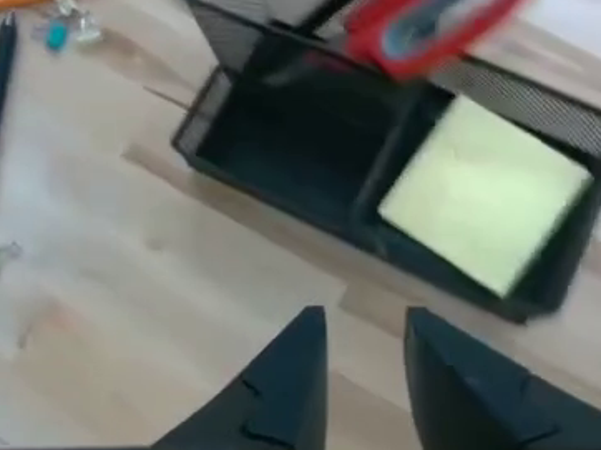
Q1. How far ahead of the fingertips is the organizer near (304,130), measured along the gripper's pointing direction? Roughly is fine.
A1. 22 centimeters

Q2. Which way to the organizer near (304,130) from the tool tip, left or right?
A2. Left

